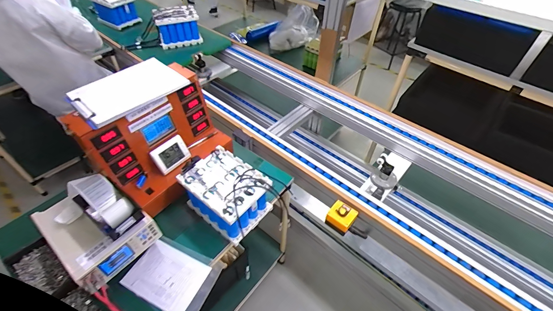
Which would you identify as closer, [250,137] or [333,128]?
[250,137]

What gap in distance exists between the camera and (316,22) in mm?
2017

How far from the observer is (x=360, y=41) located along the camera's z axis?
5.774 ft

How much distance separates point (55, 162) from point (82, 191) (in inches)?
62.41

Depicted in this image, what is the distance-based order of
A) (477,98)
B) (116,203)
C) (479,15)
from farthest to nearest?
(477,98)
(479,15)
(116,203)

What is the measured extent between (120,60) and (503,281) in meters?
2.16

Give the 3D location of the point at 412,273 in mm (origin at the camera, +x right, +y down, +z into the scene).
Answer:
(582, 505, 1189)

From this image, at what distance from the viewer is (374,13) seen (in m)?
1.63

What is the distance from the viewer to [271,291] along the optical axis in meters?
1.62

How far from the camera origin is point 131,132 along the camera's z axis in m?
0.83

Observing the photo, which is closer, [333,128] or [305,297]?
[305,297]

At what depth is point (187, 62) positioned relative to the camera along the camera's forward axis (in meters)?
1.67

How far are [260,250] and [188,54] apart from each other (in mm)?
1178

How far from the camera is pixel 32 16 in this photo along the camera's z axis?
1.03 m

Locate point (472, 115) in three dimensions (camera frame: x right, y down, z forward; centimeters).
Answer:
(133.0, -26.9, 189.4)

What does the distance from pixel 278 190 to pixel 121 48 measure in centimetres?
120.5

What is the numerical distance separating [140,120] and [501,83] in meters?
1.20

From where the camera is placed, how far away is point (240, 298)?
1.28 metres

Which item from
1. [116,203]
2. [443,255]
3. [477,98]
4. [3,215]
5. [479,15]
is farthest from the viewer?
[477,98]

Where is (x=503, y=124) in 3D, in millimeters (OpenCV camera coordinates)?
(916, -126, 1125)

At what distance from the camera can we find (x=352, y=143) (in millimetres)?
2163

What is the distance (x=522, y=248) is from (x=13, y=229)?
2529mm

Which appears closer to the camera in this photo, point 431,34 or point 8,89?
point 431,34
